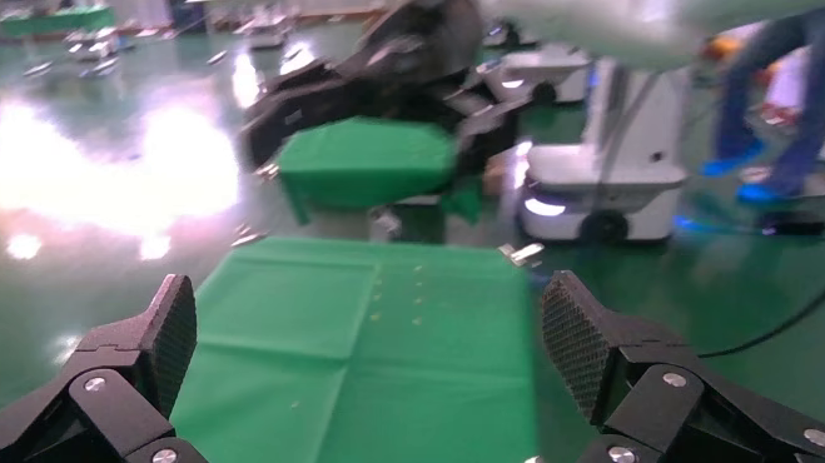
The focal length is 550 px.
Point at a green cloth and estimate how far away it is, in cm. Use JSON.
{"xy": [94, 18], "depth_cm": 595.5}
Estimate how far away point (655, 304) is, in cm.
176.7
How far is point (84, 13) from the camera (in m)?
5.928
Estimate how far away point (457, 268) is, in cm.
101.5
